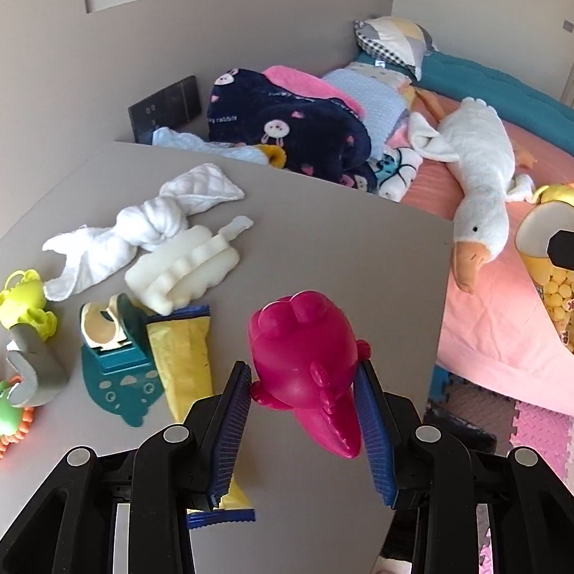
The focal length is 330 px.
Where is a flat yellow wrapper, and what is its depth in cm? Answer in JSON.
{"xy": [182, 370], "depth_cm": 18.6}
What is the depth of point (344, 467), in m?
0.184
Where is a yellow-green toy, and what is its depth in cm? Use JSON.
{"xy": [27, 305], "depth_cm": 20.4}
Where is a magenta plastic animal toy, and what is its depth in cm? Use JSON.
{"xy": [303, 343], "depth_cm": 10.2}
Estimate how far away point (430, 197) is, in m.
0.794
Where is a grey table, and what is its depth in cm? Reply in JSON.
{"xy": [330, 257], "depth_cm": 28.4}
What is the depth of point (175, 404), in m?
0.172
